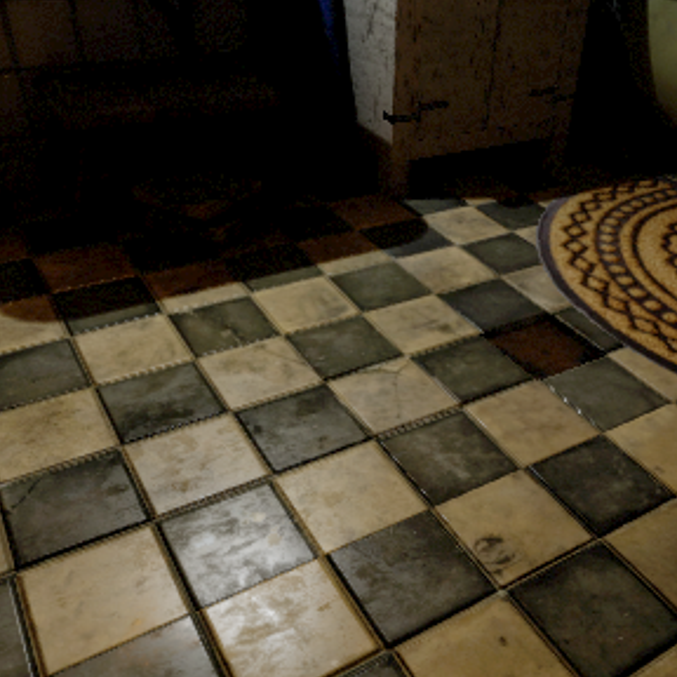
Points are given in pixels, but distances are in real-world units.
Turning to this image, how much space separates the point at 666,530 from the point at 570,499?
18cm

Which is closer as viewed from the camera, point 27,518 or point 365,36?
point 27,518

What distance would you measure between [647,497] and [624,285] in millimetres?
814

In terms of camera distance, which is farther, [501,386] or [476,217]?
[476,217]

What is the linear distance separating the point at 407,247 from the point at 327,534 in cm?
108

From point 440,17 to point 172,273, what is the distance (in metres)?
1.07

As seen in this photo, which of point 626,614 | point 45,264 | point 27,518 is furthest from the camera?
point 45,264

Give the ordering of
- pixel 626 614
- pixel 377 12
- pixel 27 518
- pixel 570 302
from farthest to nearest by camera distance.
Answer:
pixel 377 12
pixel 570 302
pixel 27 518
pixel 626 614

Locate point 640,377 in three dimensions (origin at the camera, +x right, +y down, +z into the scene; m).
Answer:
(0.69, 0.09, 1.62)

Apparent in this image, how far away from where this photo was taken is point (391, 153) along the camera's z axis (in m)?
2.35

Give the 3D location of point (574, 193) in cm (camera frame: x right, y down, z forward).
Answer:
(82, -49, 249)

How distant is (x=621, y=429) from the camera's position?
1476 mm

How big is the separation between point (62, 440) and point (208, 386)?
0.95 feet

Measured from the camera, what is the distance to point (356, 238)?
2198 millimetres

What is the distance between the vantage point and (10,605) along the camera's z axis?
1182 millimetres

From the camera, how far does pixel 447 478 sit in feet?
4.50

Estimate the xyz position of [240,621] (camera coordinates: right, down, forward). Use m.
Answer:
(-0.14, 0.42, 1.14)

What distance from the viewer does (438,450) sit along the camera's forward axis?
56.6 inches

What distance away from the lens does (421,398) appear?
1.57m

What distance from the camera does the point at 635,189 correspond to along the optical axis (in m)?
2.53

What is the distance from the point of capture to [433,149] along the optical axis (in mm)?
2412

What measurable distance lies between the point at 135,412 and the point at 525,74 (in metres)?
1.68

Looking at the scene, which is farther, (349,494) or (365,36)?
(365,36)
